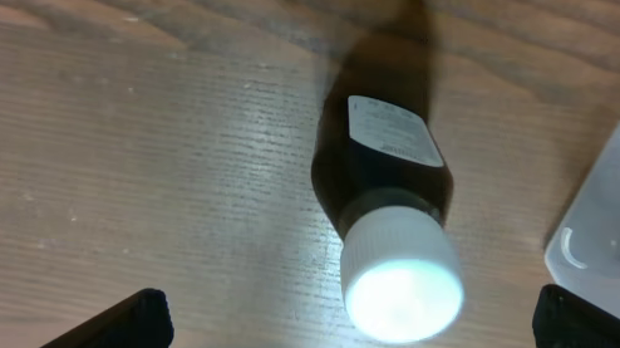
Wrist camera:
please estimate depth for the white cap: 9.3 centimetres
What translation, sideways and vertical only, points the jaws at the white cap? right 1.5 centimetres; up 0.8 centimetres
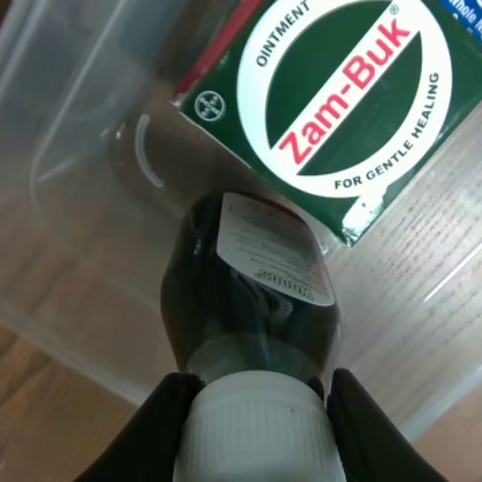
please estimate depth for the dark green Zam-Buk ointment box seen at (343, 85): 11.1 centimetres
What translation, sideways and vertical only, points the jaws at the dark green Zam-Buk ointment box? right 2.6 centimetres; up 5.9 centimetres
